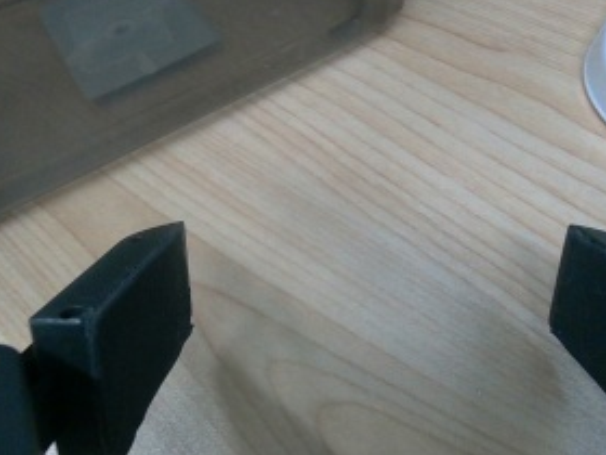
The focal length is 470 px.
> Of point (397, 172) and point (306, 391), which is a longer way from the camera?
point (397, 172)
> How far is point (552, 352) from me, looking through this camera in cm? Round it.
10
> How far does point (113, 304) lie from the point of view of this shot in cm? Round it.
6
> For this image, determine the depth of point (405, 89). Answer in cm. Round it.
15
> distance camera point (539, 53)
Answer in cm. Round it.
16
